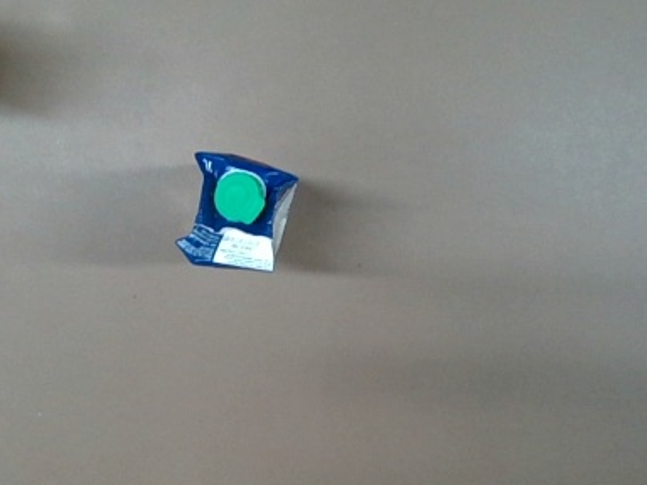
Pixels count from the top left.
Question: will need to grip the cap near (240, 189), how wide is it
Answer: About 3.3 cm across.

